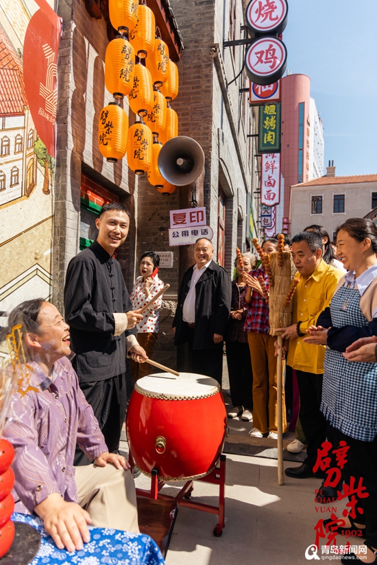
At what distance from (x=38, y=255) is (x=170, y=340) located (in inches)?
111

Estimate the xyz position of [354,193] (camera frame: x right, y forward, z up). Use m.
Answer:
(15.86, 34.06, 8.50)

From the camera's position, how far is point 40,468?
4.21ft

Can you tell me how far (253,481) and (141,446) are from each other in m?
1.29

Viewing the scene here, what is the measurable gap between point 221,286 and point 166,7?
181 inches

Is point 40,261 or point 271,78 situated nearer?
point 40,261

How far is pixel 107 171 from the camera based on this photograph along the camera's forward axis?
16.7 feet

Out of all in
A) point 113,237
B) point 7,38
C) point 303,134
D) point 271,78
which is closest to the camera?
point 113,237

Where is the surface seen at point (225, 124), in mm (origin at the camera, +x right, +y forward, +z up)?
(844, 8062, 3560)

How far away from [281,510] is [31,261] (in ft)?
10.2

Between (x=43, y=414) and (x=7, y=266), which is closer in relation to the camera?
(x=43, y=414)

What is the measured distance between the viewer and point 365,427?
2070 millimetres

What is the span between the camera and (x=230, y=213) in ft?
34.9

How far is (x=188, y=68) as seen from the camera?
21.2ft

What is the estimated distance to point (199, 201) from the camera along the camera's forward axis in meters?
6.00

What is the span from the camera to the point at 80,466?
5.77 ft

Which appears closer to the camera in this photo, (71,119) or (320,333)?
(320,333)

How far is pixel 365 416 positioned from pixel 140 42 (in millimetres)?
4841

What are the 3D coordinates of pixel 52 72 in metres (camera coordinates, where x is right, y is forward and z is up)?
(-1.48, 3.88, 2.28)

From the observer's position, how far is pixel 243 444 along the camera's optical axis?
360 cm

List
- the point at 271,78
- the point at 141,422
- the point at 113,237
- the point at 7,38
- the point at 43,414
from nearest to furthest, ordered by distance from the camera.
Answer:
the point at 43,414 → the point at 141,422 → the point at 113,237 → the point at 7,38 → the point at 271,78

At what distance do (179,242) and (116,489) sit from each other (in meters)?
4.36

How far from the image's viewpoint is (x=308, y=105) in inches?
1698
